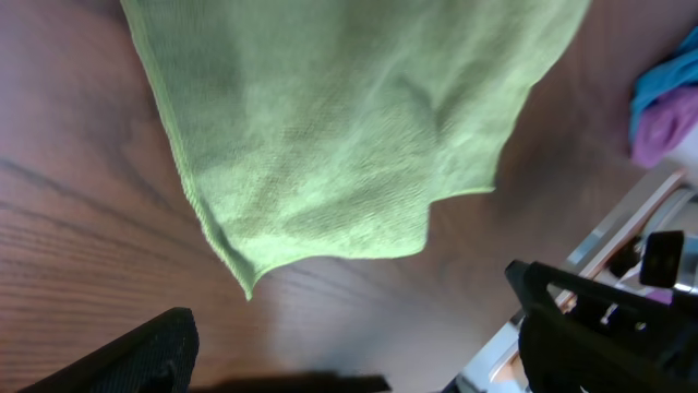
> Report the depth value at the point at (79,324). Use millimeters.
177 millimeters.
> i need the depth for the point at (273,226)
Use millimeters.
187 millimeters.
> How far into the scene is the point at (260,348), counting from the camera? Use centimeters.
28.0 centimeters.
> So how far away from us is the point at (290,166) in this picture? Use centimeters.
18.0 centimeters.
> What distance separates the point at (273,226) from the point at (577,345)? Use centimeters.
14.6 centimeters.
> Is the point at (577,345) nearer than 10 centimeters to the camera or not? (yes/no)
Yes.
